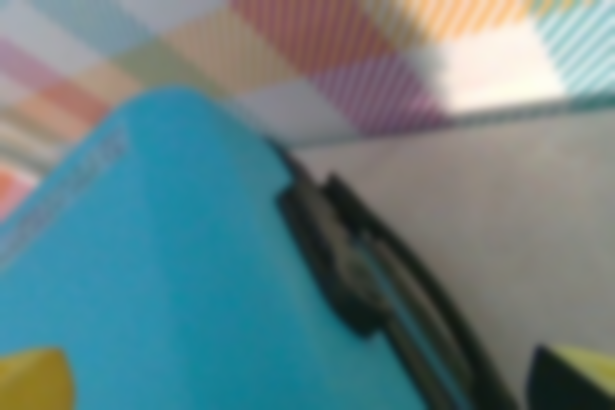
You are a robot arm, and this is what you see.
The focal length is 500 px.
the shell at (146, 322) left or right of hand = Left.
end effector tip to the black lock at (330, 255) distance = 9.3 centimetres.
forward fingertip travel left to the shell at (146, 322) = 6.0 centimetres.
